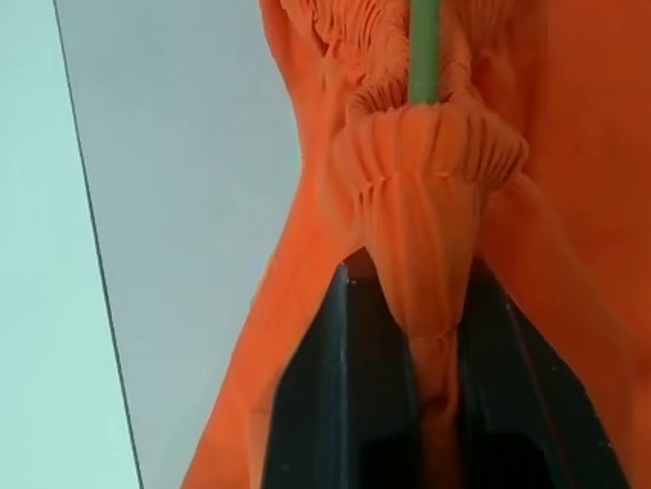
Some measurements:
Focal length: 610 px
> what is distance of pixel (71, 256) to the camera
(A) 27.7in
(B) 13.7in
B
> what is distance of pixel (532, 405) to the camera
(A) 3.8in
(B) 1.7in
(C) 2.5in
C
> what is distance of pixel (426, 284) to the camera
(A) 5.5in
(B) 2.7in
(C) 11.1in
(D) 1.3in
B
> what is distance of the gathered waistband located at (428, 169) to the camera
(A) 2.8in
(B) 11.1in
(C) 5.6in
A
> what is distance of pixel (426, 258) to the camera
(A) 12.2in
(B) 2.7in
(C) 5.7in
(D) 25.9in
B
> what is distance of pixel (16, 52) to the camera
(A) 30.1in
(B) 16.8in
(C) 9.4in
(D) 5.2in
B
